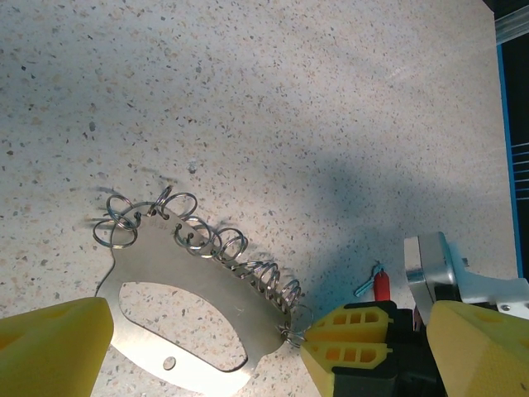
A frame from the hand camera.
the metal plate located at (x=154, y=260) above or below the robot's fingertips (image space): above
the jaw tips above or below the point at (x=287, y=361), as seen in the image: above
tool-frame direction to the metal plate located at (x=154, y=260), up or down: down
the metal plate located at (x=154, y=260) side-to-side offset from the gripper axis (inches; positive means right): -2.8
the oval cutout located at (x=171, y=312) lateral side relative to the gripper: left
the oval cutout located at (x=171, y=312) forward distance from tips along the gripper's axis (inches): 3.0
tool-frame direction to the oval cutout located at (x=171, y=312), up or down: down
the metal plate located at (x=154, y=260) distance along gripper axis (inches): 3.5
